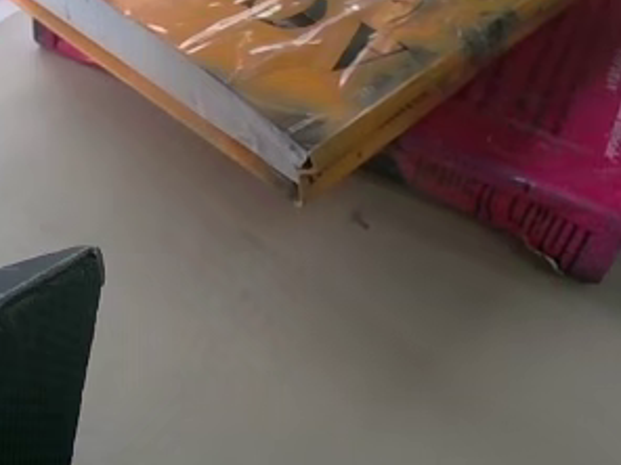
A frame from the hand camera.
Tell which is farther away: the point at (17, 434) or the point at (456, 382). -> the point at (456, 382)
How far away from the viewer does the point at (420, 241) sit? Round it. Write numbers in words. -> twenty-five centimetres
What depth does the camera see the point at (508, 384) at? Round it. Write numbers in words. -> twenty-one centimetres
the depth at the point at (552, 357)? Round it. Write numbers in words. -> twenty-two centimetres
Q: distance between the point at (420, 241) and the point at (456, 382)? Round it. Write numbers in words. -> five centimetres
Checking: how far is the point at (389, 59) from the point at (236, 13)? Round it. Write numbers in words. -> five centimetres
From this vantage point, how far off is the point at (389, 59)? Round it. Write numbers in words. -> twenty-four centimetres
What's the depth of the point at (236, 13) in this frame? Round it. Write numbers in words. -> twenty-four centimetres
